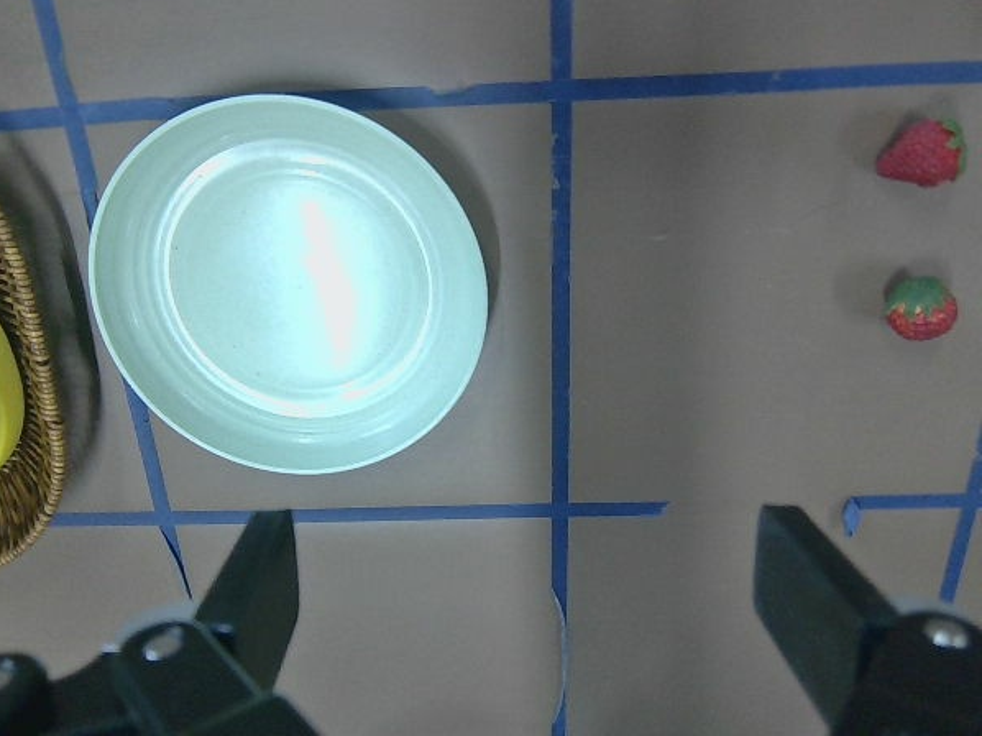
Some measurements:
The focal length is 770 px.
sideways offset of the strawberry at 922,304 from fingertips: 0.20 m right
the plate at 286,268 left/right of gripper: Left
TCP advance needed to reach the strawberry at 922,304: 0.22 m
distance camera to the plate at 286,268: 0.39 m
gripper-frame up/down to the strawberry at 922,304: 0.01 m up
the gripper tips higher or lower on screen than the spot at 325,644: Higher
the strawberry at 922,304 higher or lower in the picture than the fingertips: Higher
